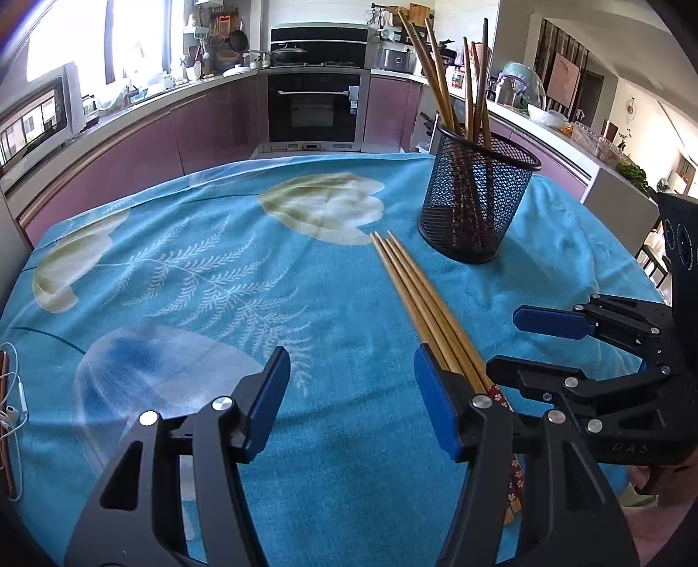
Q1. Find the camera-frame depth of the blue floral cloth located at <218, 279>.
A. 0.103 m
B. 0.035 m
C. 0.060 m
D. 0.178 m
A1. D

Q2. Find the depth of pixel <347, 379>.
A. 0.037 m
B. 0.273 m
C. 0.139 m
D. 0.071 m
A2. C

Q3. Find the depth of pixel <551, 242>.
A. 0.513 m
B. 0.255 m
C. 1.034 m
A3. B

